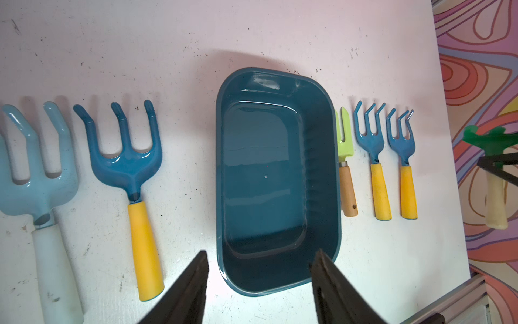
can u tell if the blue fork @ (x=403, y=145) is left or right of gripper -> right
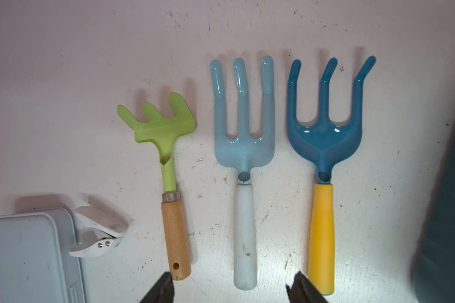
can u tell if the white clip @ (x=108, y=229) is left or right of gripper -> left
